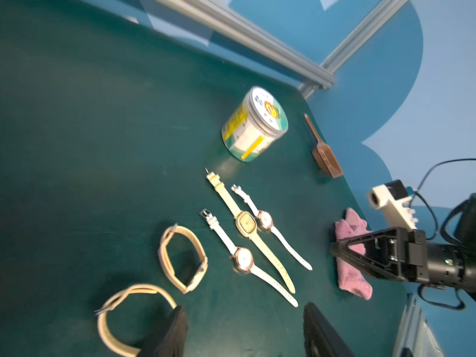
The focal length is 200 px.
the watch near (263, 217) distance from fingertips	24.0 cm.
the cloth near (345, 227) distance from fingertips	42.6 cm.
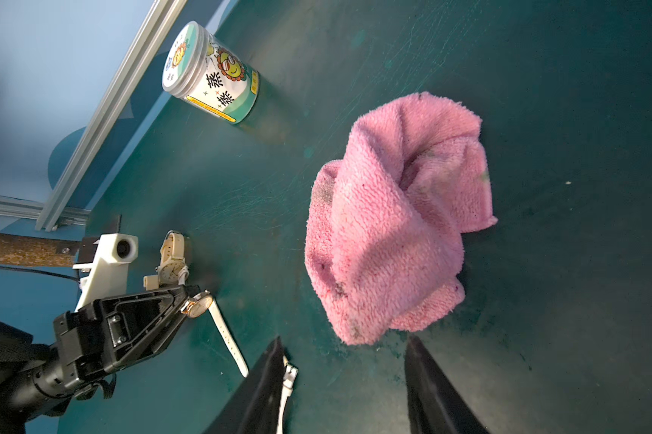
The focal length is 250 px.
the pink cloth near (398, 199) distance from fingertips	7.0 cm.
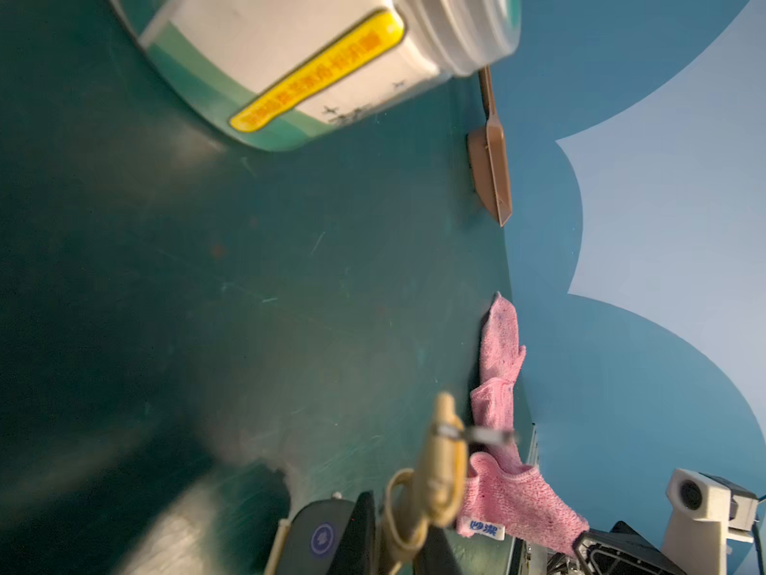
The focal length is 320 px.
the brown scoop distance from fingertips	31.9 cm.
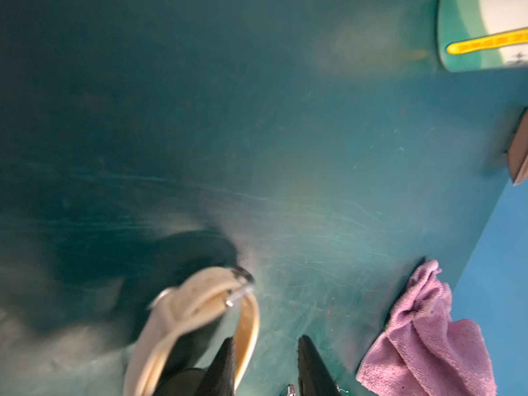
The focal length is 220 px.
the cloth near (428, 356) distance from fingertips	25.5 cm.
